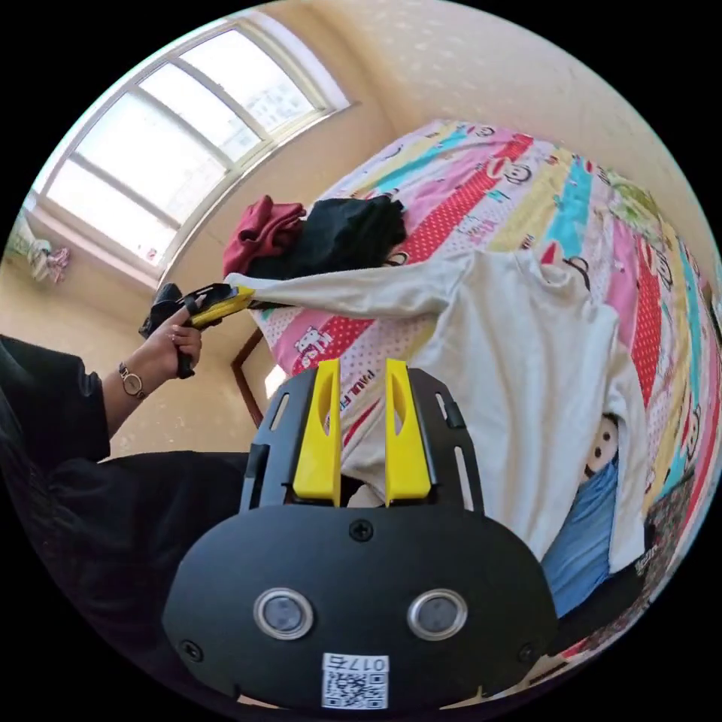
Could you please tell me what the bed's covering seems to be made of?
Soft printed fabric
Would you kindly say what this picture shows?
A person uses a hand-held gripper to hold the sleeve of a pale long-sleeved top laid out on a colourful bed.
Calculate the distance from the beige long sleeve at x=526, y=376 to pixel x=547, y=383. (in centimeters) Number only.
4.6
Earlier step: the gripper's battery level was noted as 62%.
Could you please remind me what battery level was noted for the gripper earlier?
The gripper's battery level was noted as 62%.
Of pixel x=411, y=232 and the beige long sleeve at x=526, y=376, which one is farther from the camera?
pixel x=411, y=232
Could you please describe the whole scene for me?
This is a fisheye view of a bright room with a large window and a bed covered in a multicoloured, striped cartoon print. A pale long-sleeved top is spread over the bed, with dark red and black clothes bunched up beyond it and something blue partly underneath it. A person in dark clothing, wearing a wristwatch, holds a black and yellow gripper at the end of one sleeve, while another gripper with yellow jaws fills the foreground.
